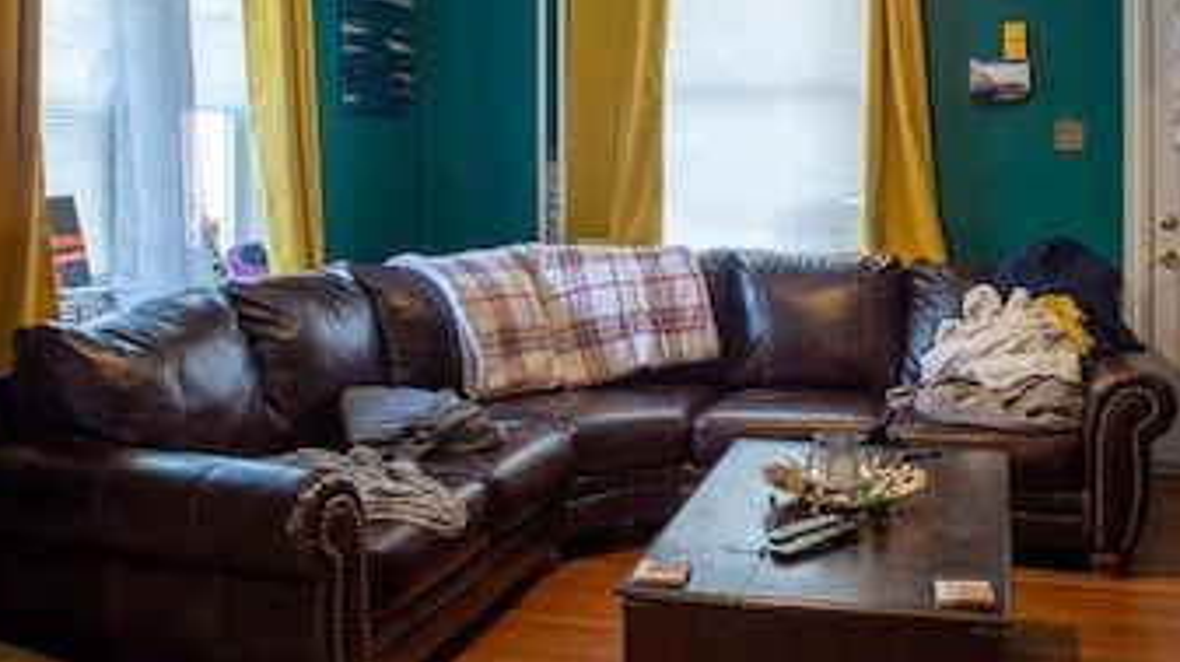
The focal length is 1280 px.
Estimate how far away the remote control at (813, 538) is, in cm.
259.4
